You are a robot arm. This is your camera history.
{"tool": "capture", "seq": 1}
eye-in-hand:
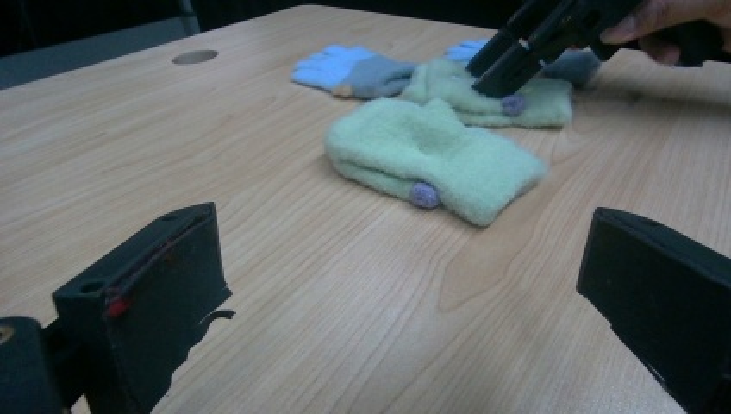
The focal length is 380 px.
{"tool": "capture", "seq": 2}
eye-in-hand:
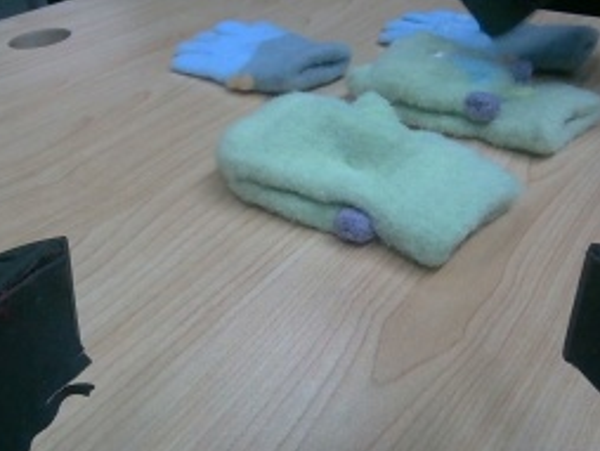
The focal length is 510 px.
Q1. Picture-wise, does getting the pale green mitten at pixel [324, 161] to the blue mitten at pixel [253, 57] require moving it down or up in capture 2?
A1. Up.

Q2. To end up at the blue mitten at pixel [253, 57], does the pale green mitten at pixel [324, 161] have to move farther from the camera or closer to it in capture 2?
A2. Farther.

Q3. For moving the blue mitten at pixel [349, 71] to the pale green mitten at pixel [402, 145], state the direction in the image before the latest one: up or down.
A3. Down.

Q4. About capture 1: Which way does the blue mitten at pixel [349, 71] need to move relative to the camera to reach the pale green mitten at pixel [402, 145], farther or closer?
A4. Closer.

